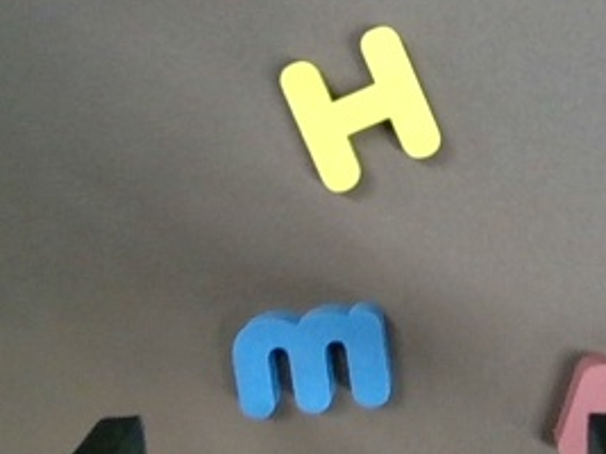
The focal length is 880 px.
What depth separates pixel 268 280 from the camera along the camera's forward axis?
0.222 m

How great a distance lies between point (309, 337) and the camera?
0.215 m

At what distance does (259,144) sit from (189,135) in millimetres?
17

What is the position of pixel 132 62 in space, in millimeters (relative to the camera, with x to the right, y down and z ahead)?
(-41, -40, 217)

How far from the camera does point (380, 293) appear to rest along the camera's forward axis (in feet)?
0.717

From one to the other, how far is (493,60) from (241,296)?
0.085m

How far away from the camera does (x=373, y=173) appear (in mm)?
213

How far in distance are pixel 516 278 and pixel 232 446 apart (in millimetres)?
83

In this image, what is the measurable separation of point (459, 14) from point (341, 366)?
91mm

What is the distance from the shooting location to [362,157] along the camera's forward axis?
21.3 centimetres

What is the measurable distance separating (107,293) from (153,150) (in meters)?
0.038

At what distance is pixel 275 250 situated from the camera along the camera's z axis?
0.724 ft

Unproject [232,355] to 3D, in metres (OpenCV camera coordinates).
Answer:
(-0.017, 0.031, 0.228)

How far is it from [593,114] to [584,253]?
34mm

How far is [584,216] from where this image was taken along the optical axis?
206 mm

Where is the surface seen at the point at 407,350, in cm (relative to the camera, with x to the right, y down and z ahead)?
(2.6, 3.0, 22.0)

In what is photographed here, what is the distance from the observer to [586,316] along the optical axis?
211 millimetres

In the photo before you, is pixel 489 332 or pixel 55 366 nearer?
pixel 489 332

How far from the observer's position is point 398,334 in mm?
220
